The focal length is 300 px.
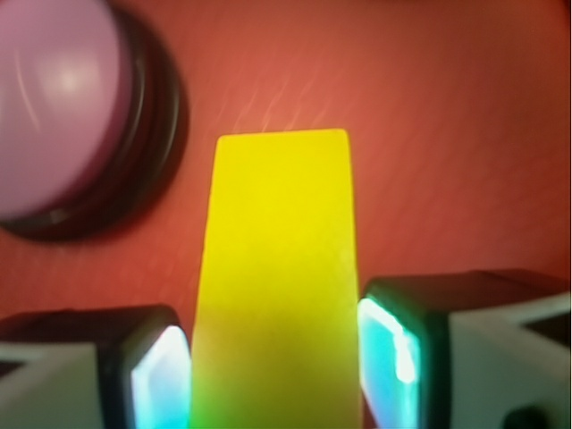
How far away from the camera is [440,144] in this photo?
12.6 centimetres

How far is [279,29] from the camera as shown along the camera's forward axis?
0.129 meters

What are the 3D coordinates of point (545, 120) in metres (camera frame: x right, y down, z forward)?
(0.130, -0.047, 0.126)

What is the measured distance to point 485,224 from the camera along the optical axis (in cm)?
12.5

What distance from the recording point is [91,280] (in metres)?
0.126

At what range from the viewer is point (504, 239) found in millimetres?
124

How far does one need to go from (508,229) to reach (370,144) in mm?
73

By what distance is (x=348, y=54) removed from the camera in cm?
12.8

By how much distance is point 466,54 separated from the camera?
0.419ft

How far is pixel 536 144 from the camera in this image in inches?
4.95

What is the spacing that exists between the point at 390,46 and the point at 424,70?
19mm

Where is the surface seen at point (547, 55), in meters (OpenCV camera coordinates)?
(0.138, -0.081, 0.127)

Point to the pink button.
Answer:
[54, 107]

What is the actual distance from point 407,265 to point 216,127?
4.01 inches

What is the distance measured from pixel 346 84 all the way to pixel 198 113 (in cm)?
6.6

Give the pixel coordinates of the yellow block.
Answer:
[278, 278]
